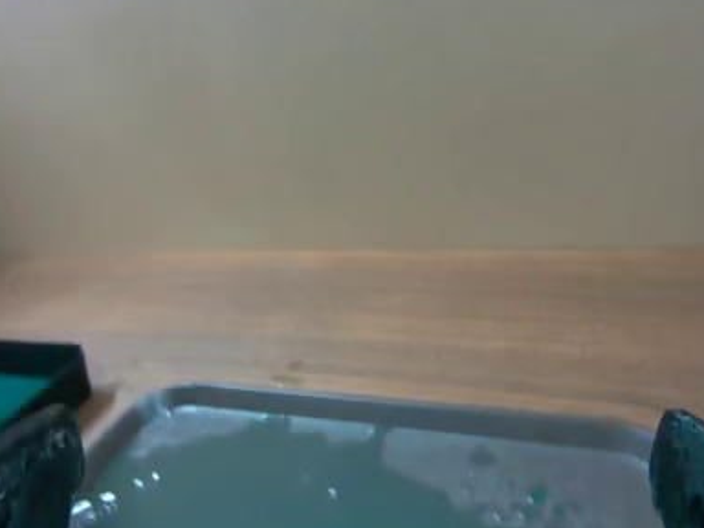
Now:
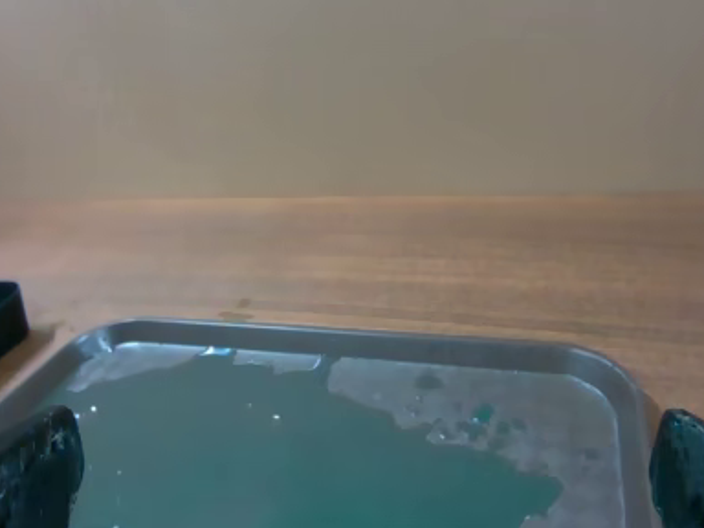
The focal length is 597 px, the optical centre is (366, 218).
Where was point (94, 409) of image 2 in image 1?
[156, 478]
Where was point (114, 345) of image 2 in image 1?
[172, 409]
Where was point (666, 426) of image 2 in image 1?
on the gripper
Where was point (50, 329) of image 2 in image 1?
[111, 388]
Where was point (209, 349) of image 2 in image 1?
[264, 415]
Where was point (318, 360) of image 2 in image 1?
[370, 430]
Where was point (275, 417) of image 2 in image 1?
[331, 491]
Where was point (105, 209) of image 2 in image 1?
[158, 261]
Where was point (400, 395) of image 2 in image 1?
[453, 471]
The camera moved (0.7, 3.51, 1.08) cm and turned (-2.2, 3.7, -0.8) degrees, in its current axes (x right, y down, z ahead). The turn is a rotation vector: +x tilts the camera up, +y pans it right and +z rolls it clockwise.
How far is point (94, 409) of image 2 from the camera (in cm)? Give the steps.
Same point in image 1: (156, 478)
Lens distortion: small
Corrected for the turn = (156, 478) rotated by (2.2, -3.7, 0.8) degrees = (112, 454)
Disparity in y = 454 - 409 = 45 px
Pixels from centre = 454 - 218 = 236 px
Depth = (focal length · move down - pixels from centre · move ahead) / disparity = (597 · 3.51 - 236 · 1.08) / 45 = (2095.47 - 254.88) / 45 = 1840.59 / 45 = 40.9 cm
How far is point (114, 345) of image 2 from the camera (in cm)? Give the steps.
Same point in image 1: (172, 409)
Lens distortion: small
Corrected for the turn = (172, 409) rotated by (2.2, -3.7, 0.8) degrees = (128, 385)
Disparity in y = 385 - 345 = 40 px
Pixels from centre = 385 - 218 = 167 px
Depth = (focal length · move down - pixels from centre · move ahead) / disparity = (597 · 3.51 - 167 · 1.08) / 40 = (2095.47 - 180.36) / 40 = 1915.11 / 40 = 47.9 cm
